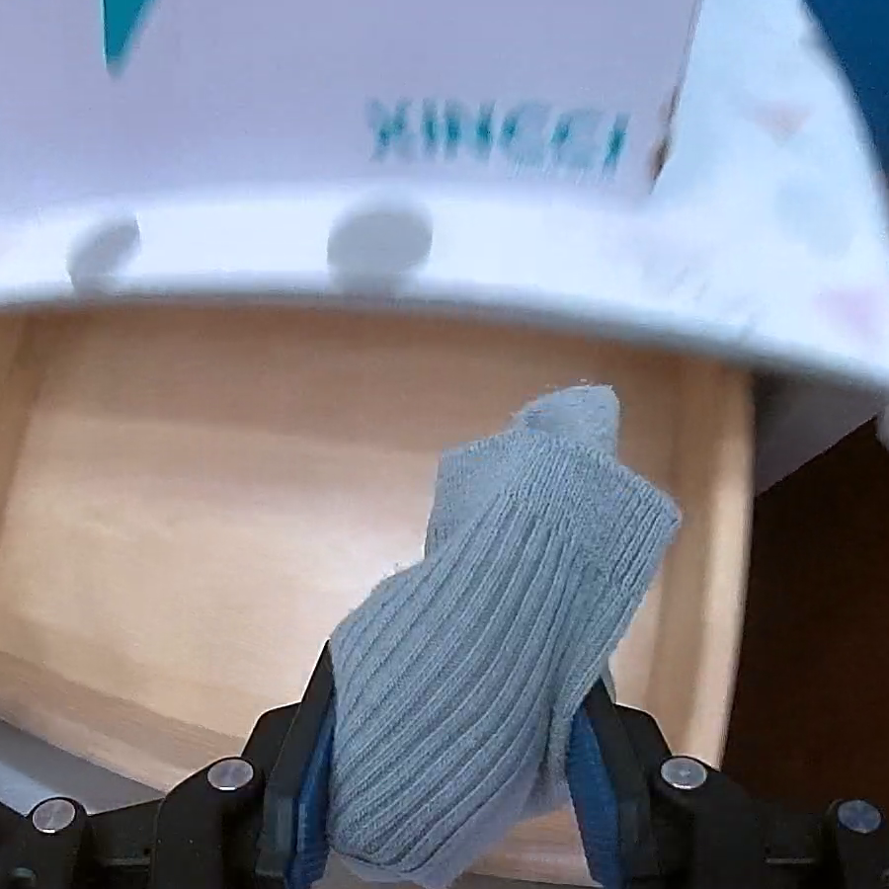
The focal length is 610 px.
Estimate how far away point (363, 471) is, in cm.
30.0
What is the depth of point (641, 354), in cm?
30.3
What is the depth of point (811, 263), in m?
0.158
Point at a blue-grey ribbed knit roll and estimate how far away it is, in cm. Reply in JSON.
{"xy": [466, 664], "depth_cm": 9.5}
